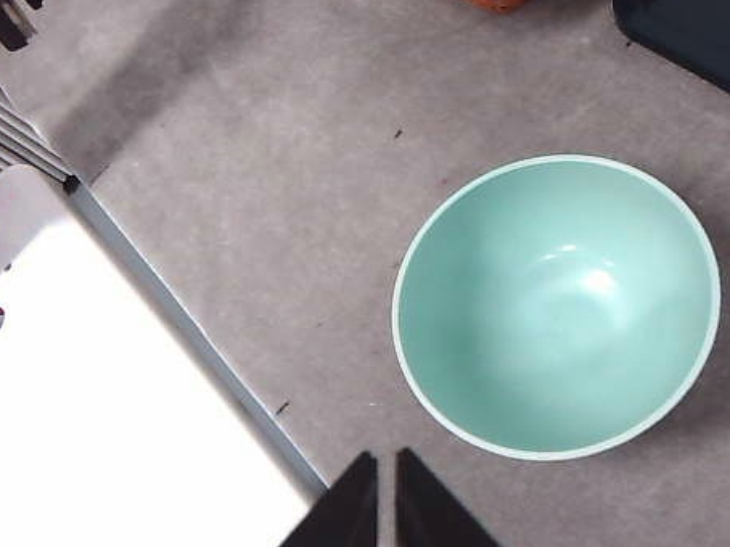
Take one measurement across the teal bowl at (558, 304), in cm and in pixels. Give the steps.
Actual size ≈ 11.8 cm
Edges: (391, 308), (719, 308)
Size in the image = 719 - 391 = 328 px
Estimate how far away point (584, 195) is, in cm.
29.9
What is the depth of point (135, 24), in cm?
51.1
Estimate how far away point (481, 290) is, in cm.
32.2
